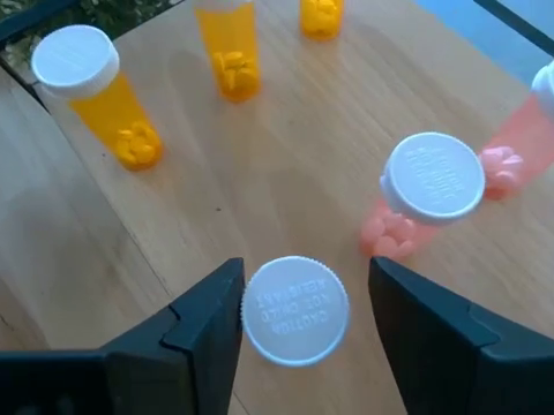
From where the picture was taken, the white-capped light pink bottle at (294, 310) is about 8.9 cm away.
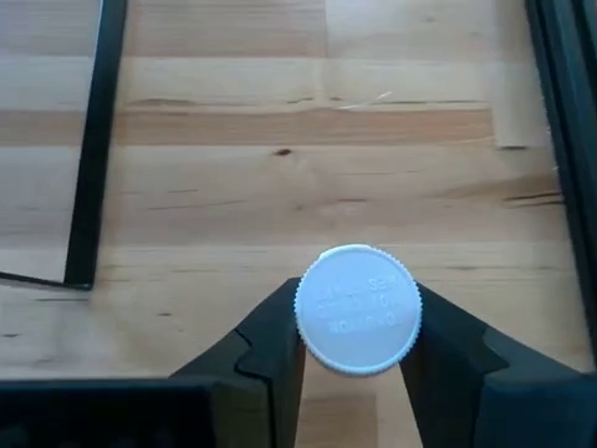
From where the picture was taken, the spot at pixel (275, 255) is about 16.8 cm away.
